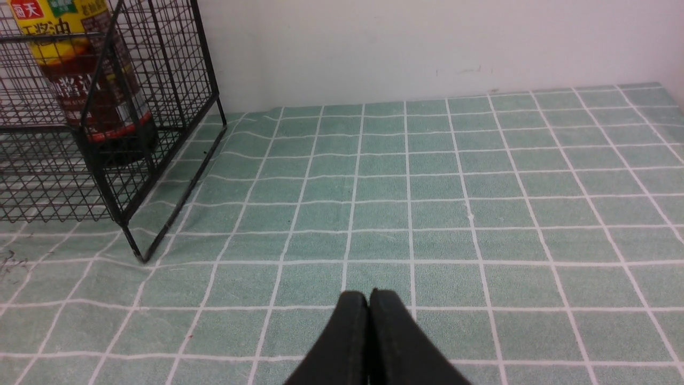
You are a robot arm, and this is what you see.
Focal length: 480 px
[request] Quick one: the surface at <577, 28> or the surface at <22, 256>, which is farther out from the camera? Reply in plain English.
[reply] Ranking the surface at <22, 256> and the surface at <577, 28> by depth, the farther comes out as the surface at <577, 28>.
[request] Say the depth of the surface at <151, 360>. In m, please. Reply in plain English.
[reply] The picture puts the surface at <151, 360> at a depth of 0.299 metres.
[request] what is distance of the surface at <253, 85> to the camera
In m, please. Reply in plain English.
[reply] The camera's distance to the surface at <253, 85> comes out to 0.564 metres.
